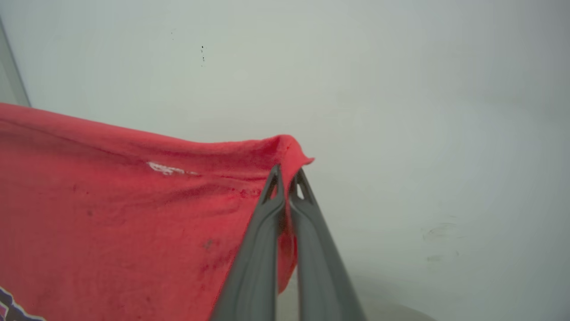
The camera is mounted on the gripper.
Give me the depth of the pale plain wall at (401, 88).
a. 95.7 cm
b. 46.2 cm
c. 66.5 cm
b.
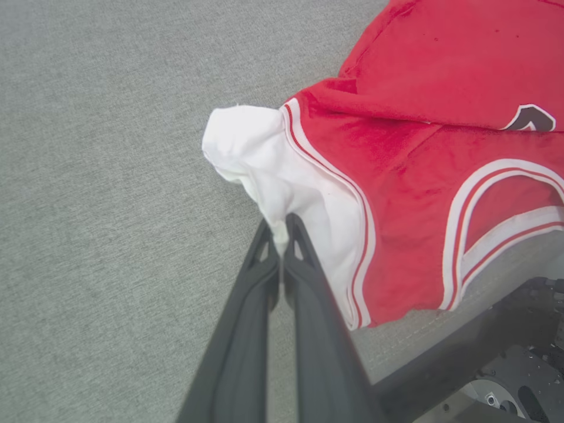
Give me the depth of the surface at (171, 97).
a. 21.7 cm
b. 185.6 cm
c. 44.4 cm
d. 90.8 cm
a.
